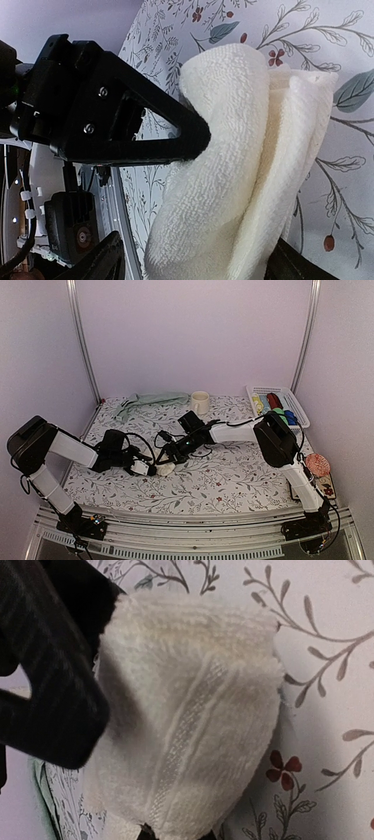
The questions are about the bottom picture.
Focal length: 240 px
- gripper-frame offset to the cream towel at [189, 725]: Right: 3mm, up: 55mm and back: 7mm
